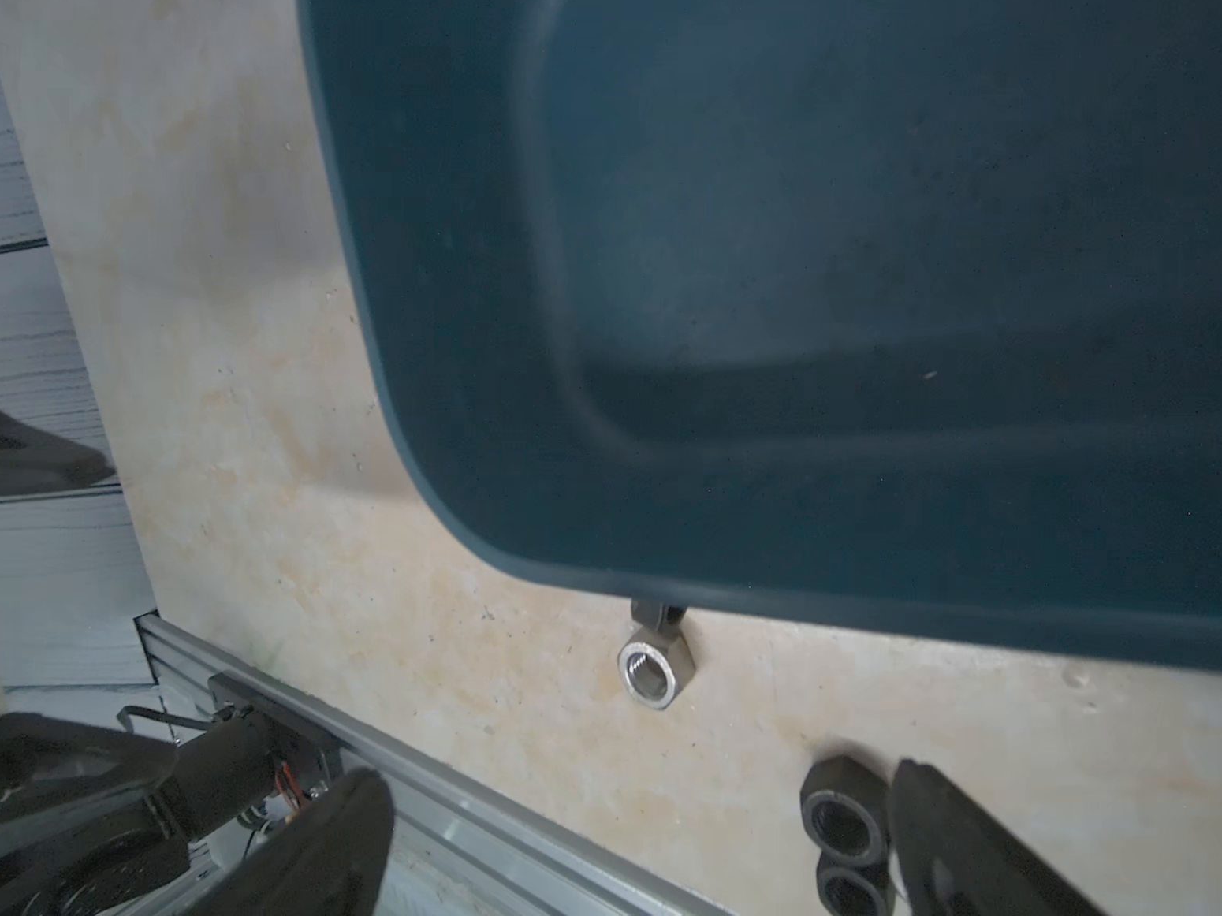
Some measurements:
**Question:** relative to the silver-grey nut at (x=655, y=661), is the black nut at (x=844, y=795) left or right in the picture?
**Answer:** right

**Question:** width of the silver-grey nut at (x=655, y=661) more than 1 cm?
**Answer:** Yep

